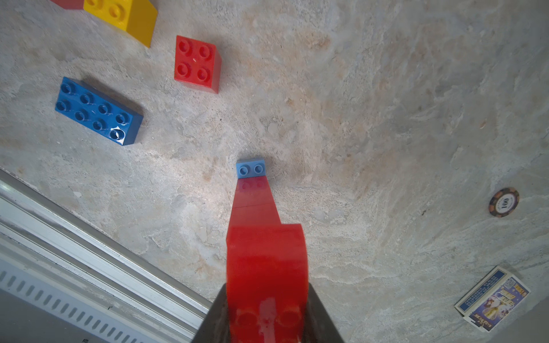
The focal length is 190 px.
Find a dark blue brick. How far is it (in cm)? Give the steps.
Pixel: (83, 103)
Edge pixels: (88, 128), (106, 95)
Span in pixels = √((106 − 88)² + (128 − 95)²) = 38 px
Real span ≈ 3.4 cm
Depth = focal length × real span ÷ span in pixels = 190 × 3.4 ÷ 38 = 17.0 cm
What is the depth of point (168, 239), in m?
0.246
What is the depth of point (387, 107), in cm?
22.3
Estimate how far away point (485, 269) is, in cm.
30.3
